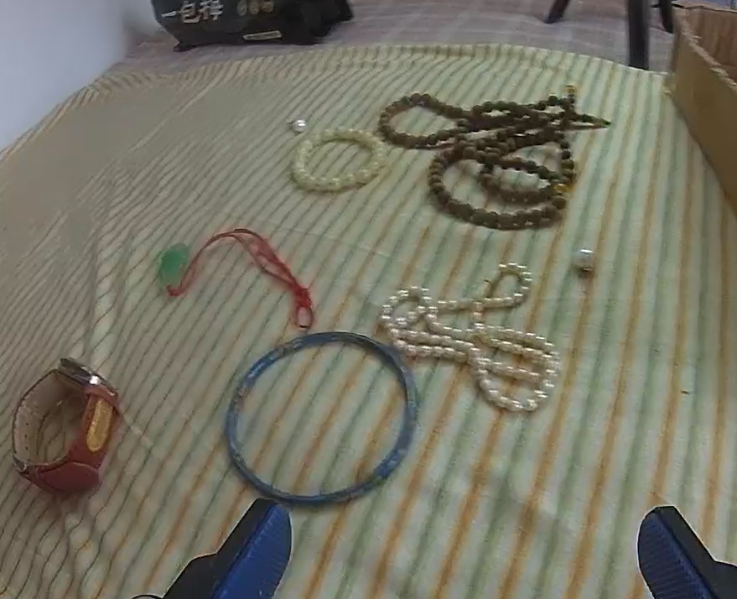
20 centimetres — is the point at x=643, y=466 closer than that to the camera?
Yes.
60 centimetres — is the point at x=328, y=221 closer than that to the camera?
Yes.
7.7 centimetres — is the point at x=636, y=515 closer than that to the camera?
No.
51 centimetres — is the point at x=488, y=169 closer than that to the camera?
Yes.
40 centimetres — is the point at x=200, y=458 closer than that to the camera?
Yes.
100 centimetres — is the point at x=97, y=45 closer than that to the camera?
Yes.
